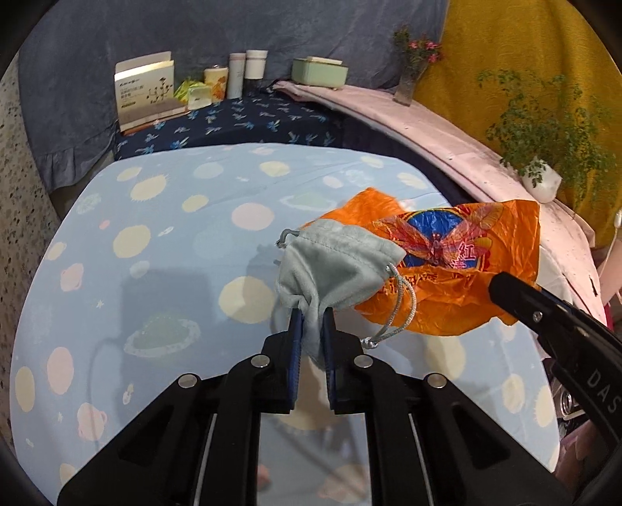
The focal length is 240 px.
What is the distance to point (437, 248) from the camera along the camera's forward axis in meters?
0.14

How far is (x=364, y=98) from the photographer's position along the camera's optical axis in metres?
0.78

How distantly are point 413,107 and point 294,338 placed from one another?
1.26 meters

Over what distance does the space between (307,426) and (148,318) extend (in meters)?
0.16

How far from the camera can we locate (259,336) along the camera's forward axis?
0.589 feet

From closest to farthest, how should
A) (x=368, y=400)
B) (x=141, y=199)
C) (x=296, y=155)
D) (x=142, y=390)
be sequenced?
(x=368, y=400) < (x=142, y=390) < (x=141, y=199) < (x=296, y=155)

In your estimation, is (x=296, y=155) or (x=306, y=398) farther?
(x=296, y=155)

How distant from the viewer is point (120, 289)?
0.579ft

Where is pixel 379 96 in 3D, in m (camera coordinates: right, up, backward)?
(0.316, 0.730, -0.914)

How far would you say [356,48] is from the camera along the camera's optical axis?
79.8 cm

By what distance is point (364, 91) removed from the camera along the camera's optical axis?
0.90 metres

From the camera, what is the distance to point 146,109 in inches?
19.49

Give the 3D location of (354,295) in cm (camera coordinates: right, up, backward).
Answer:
(2.2, -2.2, -11.9)

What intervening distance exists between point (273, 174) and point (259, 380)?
1.010ft

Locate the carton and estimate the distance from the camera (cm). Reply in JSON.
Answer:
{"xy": [146, 92], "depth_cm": 49.7}

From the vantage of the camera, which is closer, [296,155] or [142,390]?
[142,390]

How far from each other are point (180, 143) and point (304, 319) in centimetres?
51.1

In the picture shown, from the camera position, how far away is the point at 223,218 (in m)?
0.26
